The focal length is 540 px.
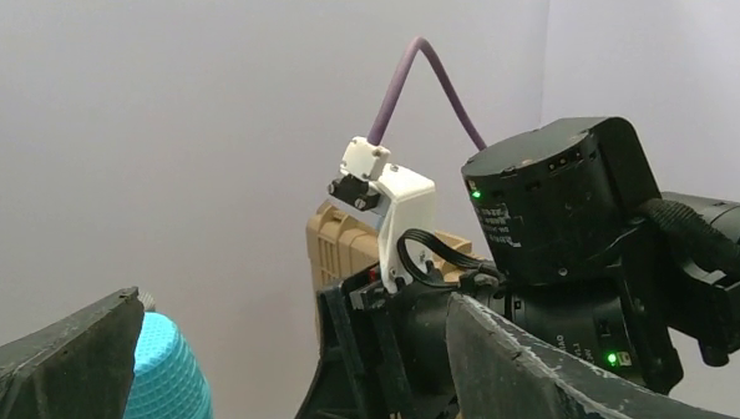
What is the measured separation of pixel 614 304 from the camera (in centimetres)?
23.2

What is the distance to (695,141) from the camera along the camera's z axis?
90.4 centimetres

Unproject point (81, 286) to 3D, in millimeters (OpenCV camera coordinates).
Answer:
(-412, 109, 726)

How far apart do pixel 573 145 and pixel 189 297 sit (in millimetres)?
711

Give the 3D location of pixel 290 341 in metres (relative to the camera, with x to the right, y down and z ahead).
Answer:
(-0.140, 0.229, 0.923)

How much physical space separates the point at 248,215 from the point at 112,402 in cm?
73.5

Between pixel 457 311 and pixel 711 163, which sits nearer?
pixel 457 311

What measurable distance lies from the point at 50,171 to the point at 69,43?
0.171m

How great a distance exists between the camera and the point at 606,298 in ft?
0.768

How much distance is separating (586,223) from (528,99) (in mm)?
946

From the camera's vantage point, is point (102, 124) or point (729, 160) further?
point (729, 160)

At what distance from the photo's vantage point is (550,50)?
1.128 metres

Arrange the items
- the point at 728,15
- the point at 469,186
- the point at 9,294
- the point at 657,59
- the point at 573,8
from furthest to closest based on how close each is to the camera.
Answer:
1. the point at 573,8
2. the point at 657,59
3. the point at 728,15
4. the point at 9,294
5. the point at 469,186

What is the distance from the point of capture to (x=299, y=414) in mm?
322

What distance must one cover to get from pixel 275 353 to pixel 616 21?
846mm

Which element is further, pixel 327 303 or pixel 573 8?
pixel 573 8

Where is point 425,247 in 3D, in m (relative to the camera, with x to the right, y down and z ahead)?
(0.030, 0.021, 0.303)

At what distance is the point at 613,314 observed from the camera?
23.1 centimetres

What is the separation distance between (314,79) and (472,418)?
78.9 cm

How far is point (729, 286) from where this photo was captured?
0.230 meters

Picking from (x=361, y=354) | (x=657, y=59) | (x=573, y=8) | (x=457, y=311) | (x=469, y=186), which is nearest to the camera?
(x=457, y=311)

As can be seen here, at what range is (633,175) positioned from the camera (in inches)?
9.29

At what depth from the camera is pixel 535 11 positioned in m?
1.087
